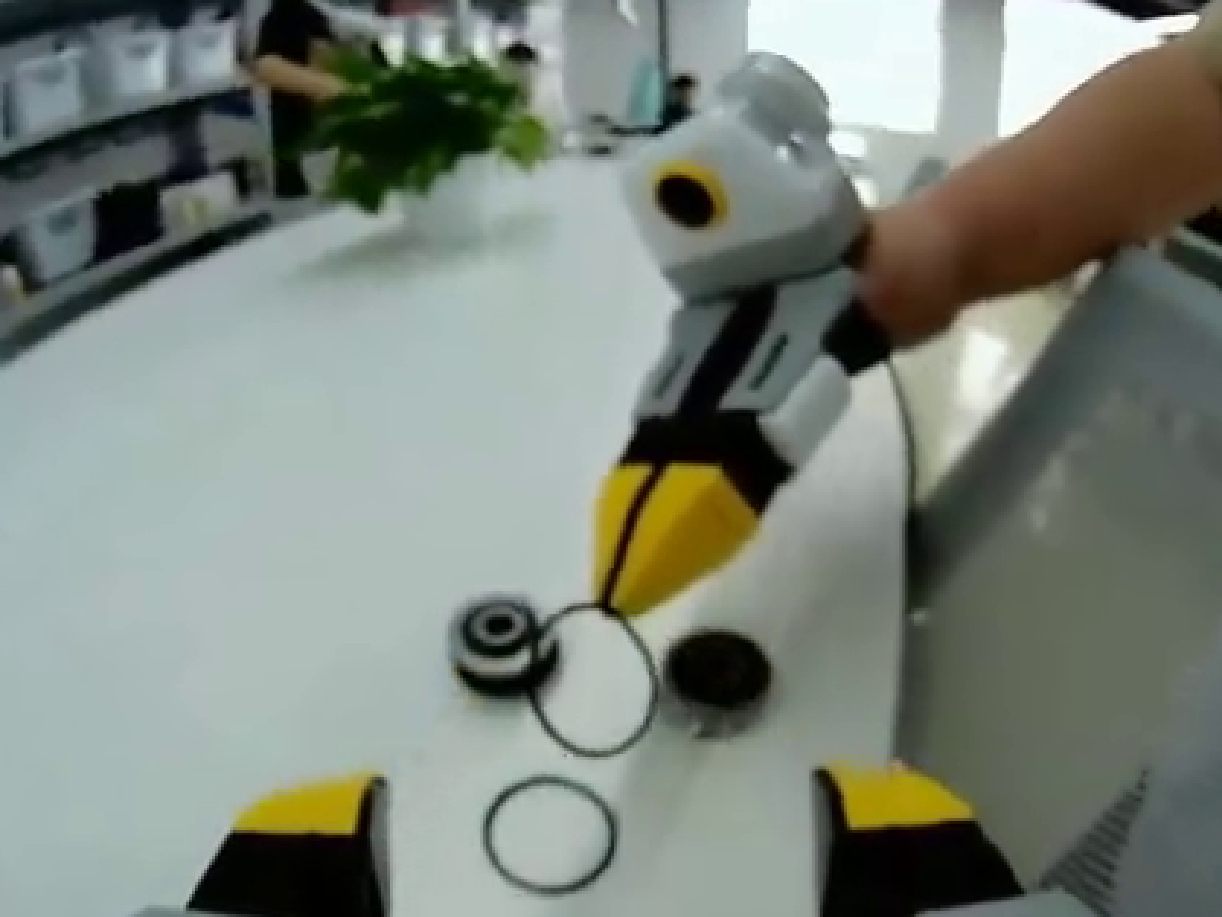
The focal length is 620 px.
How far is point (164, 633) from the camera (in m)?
0.251
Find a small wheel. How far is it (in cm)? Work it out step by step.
Location: (504, 656)
Endpoints: (504, 598), (504, 697)
Size in the image = 697 - 598 = 99 px
Actual size ≈ 3.9 cm
Depth = focal length · actual size / size in the image = 620 · 3.9 / 99 = 24.4 cm
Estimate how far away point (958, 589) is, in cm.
27.4
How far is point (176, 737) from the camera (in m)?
0.204
